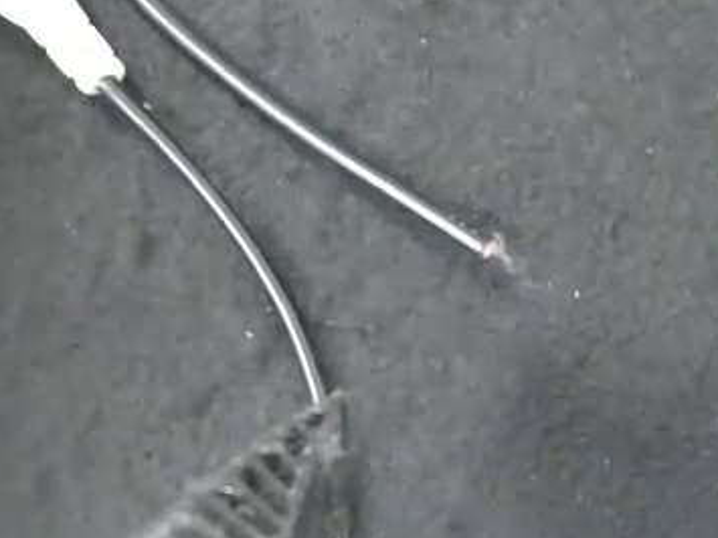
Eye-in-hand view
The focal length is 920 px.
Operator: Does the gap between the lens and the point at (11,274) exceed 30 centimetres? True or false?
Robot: false
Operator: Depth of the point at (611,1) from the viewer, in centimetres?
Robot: approximately 17 centimetres
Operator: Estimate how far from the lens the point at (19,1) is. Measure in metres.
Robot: approximately 0.17 metres
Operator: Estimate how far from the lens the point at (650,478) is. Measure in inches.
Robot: approximately 6 inches
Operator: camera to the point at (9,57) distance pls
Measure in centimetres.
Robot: approximately 18 centimetres
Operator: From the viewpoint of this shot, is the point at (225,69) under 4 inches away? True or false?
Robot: false
